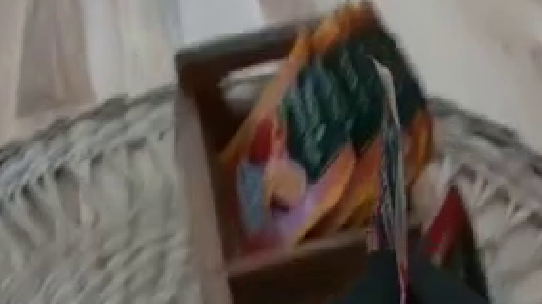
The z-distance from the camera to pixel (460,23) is 31.6 cm.
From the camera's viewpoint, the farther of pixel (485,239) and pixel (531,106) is pixel (531,106).
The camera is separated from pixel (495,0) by 32.1 cm.
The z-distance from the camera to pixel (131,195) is 28.1 cm.
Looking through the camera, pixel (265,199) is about 22.3 cm away.
